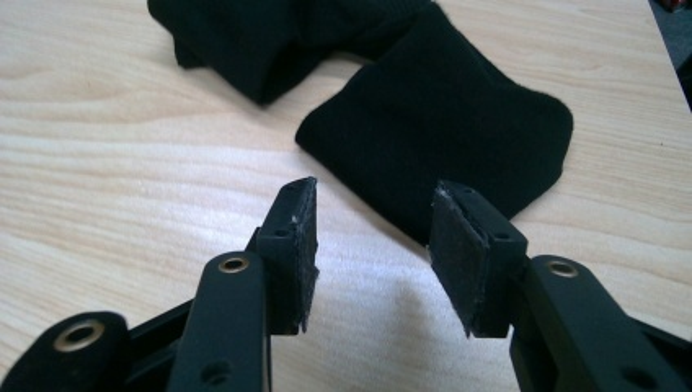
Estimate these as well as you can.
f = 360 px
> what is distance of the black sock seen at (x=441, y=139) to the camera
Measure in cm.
Roughly 13.8 cm from the viewpoint.
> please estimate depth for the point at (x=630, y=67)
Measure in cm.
Somewhere near 19.3 cm.
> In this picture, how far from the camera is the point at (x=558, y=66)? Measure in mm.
Roughly 193 mm.
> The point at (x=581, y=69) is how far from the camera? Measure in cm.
19.2 cm.
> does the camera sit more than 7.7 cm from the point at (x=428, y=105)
yes
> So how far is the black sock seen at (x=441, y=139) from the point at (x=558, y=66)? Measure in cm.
Roughly 10.9 cm.
